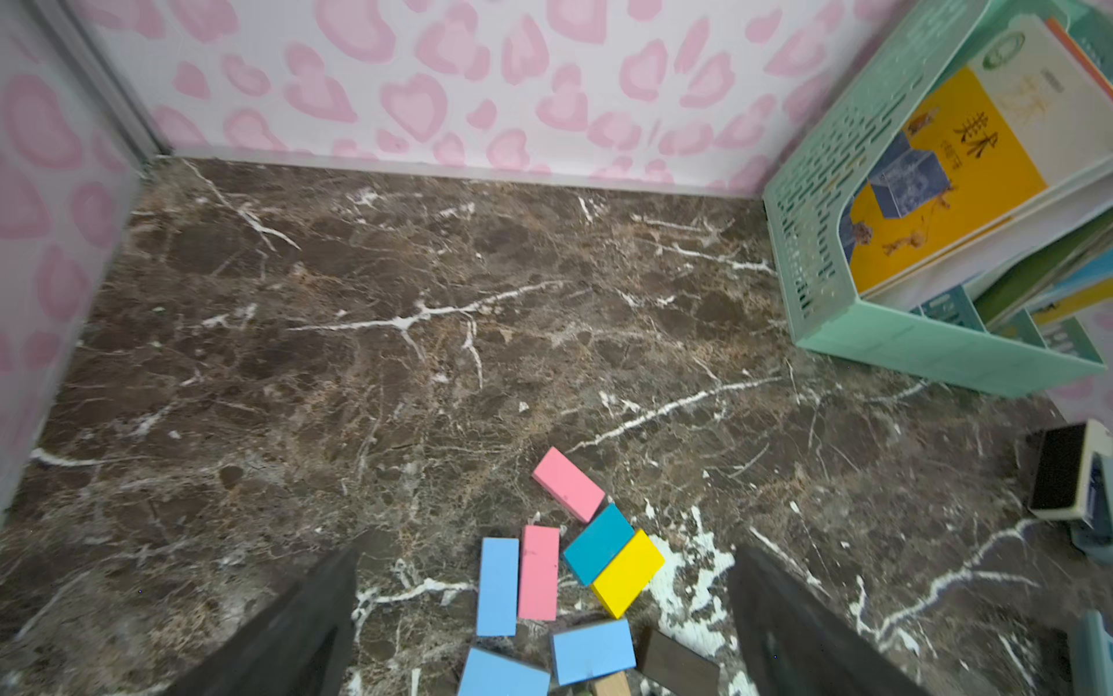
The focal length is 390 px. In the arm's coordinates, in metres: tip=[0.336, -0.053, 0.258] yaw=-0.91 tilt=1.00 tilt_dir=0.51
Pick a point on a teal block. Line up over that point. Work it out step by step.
Teal block: pixel (589, 554)
Where the gripper would land: (471, 577)
Error right in the image ≈ 0.093 m
Error up in the image ≈ 0.015 m
Image right, in the arm's axes = (cos(yaw), sin(yaw)) = (cos(-0.91), sin(-0.91)) = (0.614, -0.790)
Image up, in the arm's axes = (-sin(yaw), cos(yaw)) = (0.790, 0.614)
Move = error right × image right + error up × image up = 0.093 × (0.614, -0.790) + 0.015 × (0.790, 0.614) = (0.069, -0.064) m
Target = tip + move = (0.336, -0.053) + (0.069, -0.064) = (0.405, -0.117) m
Distance to move = √(0.069² + (-0.064)²) = 0.094 m
Lined up already (within 0.02 m)? 0.094 ≥ 0.02, so no
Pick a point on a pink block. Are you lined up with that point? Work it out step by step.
Pink block: pixel (566, 482)
Where the gripper would land: (471, 577)
Error right in the image ≈ 0.074 m
Error up in the image ≈ 0.068 m
Image right, in the arm's axes = (cos(yaw), sin(yaw)) = (cos(-0.91), sin(-0.91)) = (0.614, -0.790)
Image up, in the arm's axes = (-sin(yaw), cos(yaw)) = (0.790, 0.614)
Move = error right × image right + error up × image up = 0.074 × (0.614, -0.790) + 0.068 × (0.790, 0.614) = (0.099, -0.017) m
Target = tip + move = (0.336, -0.053) + (0.099, -0.017) = (0.435, -0.070) m
Distance to move = √(0.099² + (-0.017)²) = 0.100 m
Lined up (within 0.02 m)? 0.100 ≥ 0.02, so no
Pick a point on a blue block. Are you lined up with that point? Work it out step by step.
Blue block: pixel (593, 651)
Where the gripper would land: (471, 577)
Error right in the image ≈ 0.093 m
Error up in the image ≈ -0.045 m
Image right, in the arm's axes = (cos(yaw), sin(yaw)) = (cos(-0.91), sin(-0.91)) = (0.614, -0.790)
Image up, in the arm's axes = (-sin(yaw), cos(yaw)) = (0.790, 0.614)
Move = error right × image right + error up × image up = 0.093 × (0.614, -0.790) + (-0.045) × (0.790, 0.614) = (0.022, -0.101) m
Target = tip + move = (0.336, -0.053) + (0.022, -0.101) = (0.358, -0.154) m
Distance to move = √(0.022² + (-0.101)²) = 0.103 m
Lined up (within 0.02 m)? 0.103 ≥ 0.02, so no
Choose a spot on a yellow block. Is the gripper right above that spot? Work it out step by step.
Yellow block: pixel (624, 578)
Where the gripper would land: (471, 577)
Error right in the image ≈ 0.121 m
Error up in the image ≈ 0.000 m
Image right, in the arm's axes = (cos(yaw), sin(yaw)) = (cos(-0.91), sin(-0.91)) = (0.614, -0.790)
Image up, in the arm's axes = (-sin(yaw), cos(yaw)) = (0.790, 0.614)
Move = error right × image right + error up × image up = 0.121 × (0.614, -0.790) + 0.000 × (0.790, 0.614) = (0.074, -0.096) m
Target = tip + move = (0.336, -0.053) + (0.074, -0.096) = (0.410, -0.149) m
Distance to move = √(0.074² + (-0.096)²) = 0.121 m
Lined up (within 0.02 m)? 0.121 ≥ 0.02, so no
